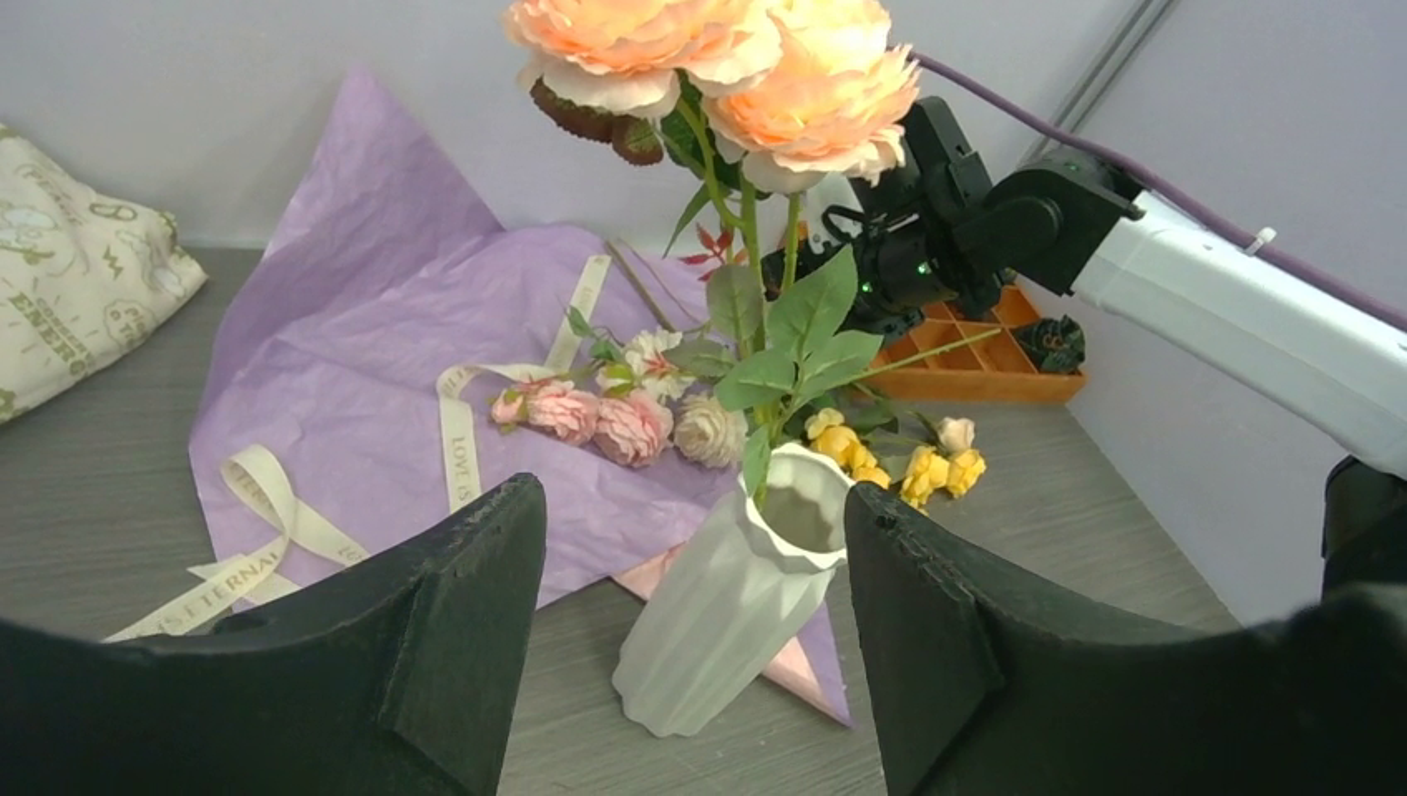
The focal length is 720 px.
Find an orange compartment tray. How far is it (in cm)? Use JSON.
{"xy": [984, 372], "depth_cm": 83.6}
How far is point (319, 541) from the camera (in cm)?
48.4
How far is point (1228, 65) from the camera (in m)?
0.77
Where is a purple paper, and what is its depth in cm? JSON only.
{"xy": [394, 294], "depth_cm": 64.3}
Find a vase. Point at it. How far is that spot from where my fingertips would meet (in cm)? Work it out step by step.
Where the fingertips would meet: at (691, 489), depth ≈ 14.9 cm
Vase: at (740, 592), depth ≈ 35.8 cm
Ahead = object depth − fingertip depth = 35.8 − 14.9 = 20.9 cm
Right of the fingertips ≈ 2.1 cm
Down from the fingertips ≈ 7.7 cm
Distance = √(ahead² + right² + down²) = √(20.9² + 2.1² + 7.7²) = 22.4 cm
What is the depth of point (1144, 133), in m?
0.85
